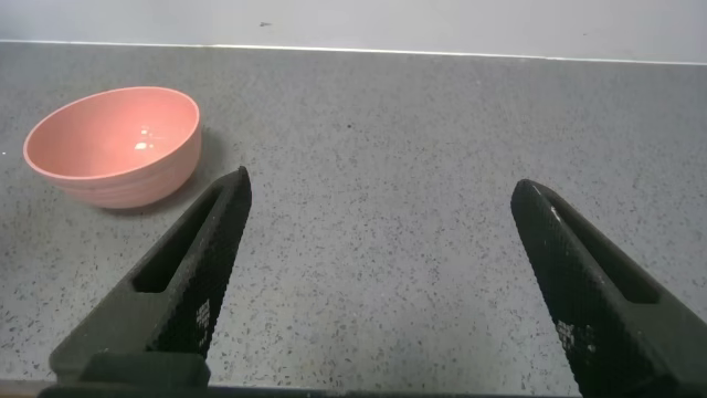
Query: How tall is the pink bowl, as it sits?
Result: It stands 6.9 centimeters high.
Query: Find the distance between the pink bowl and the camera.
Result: Close to 40.1 centimeters.
